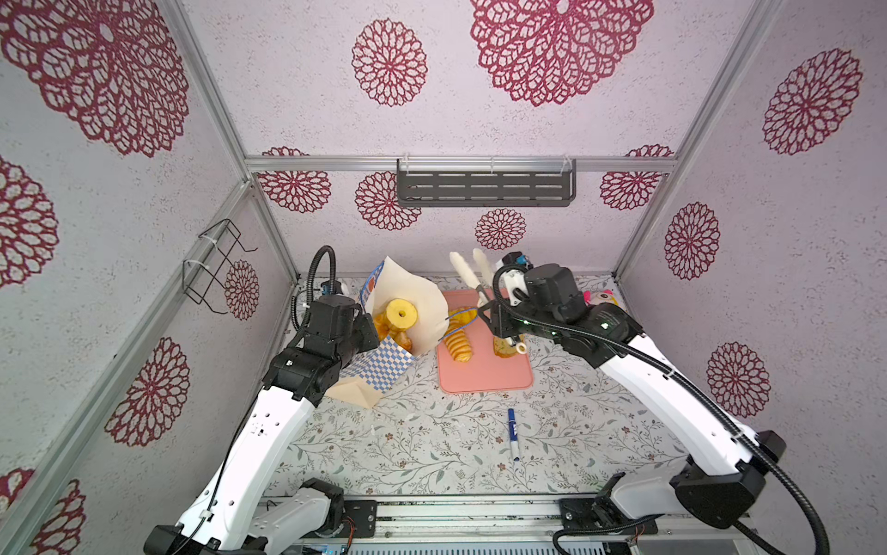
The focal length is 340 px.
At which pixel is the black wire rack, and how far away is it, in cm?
(216, 245), 80.1 cm
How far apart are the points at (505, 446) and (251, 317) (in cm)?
80.5
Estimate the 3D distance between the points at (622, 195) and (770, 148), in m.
0.370
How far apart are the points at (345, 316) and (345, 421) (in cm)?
47.2
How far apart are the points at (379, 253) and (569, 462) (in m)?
0.865
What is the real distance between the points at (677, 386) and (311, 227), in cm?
106.4
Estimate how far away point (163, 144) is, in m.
0.693
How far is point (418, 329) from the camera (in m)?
0.974
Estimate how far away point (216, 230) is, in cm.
82.1
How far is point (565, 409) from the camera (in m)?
0.919
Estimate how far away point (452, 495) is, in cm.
78.9
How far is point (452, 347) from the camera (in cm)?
100.5
